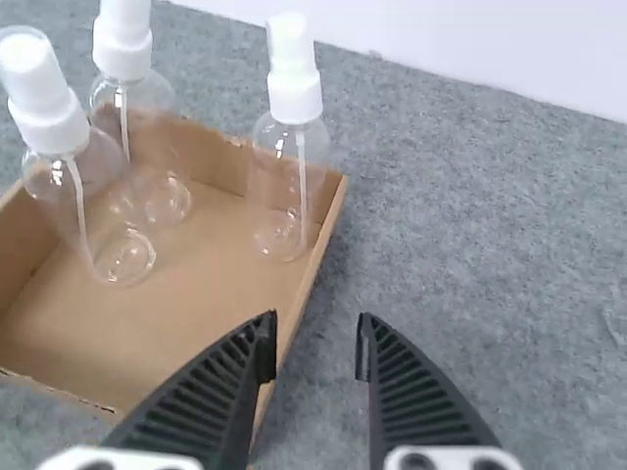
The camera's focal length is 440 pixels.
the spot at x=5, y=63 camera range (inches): 5.4
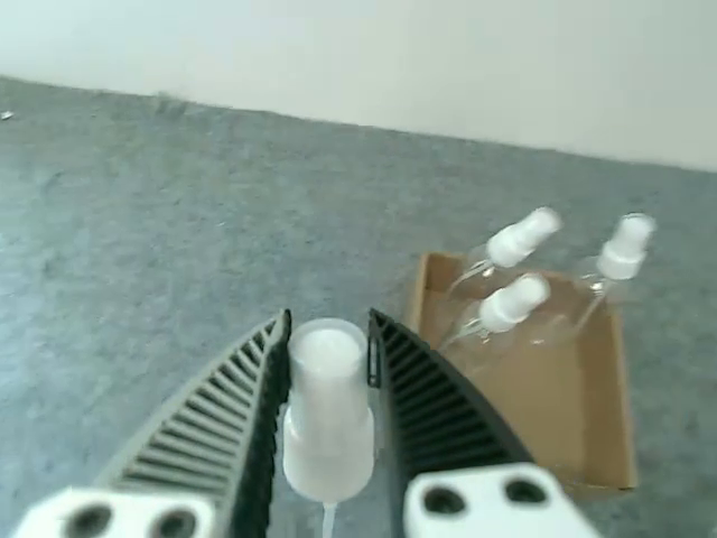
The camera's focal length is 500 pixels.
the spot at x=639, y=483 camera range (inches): 15.7
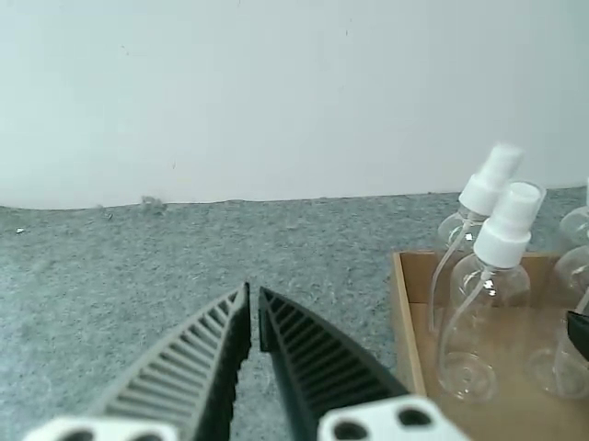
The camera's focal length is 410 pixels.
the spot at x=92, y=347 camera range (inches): 13.6
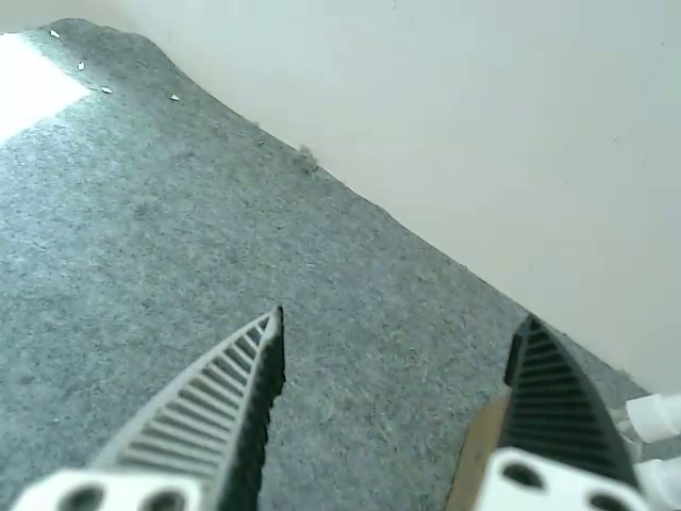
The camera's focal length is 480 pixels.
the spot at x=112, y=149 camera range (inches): 14.8
